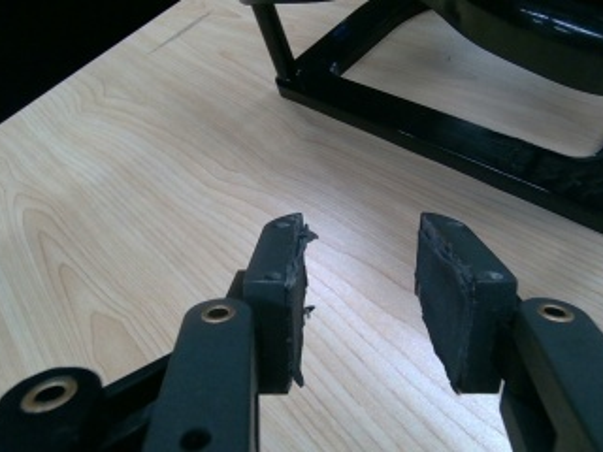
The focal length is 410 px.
> depth check: the point at [430, 74] vs the point at [479, 225], which is farther
The point at [430, 74]
> depth check: the point at [441, 405] vs the point at [146, 290], which is farther
The point at [146, 290]
> depth check: the point at [272, 379] vs the point at [211, 200], which is farther
The point at [211, 200]
> How far are the point at [441, 405] and the point at [430, 74] from each other?
22.8 cm
